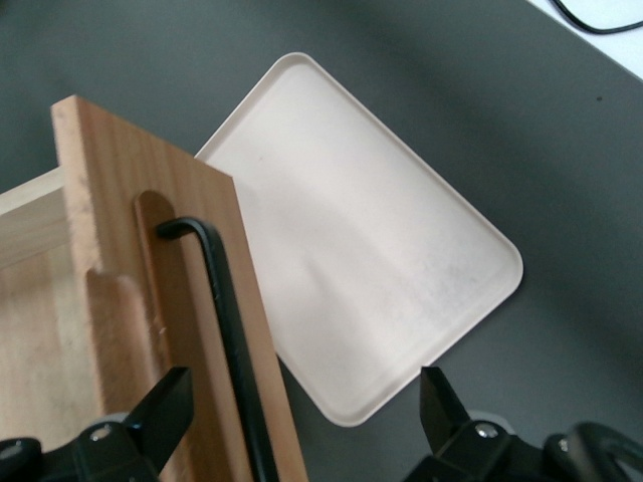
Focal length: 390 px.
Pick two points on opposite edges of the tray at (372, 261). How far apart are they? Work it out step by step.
Physical span ~ 38.8 cm
Edges: (212, 136), (443, 353)
Span in the image = sqrt((443 - 212)**2 + (353 - 136)**2) = 317 px
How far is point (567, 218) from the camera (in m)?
0.37
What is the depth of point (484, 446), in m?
0.09
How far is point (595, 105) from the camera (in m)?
0.37
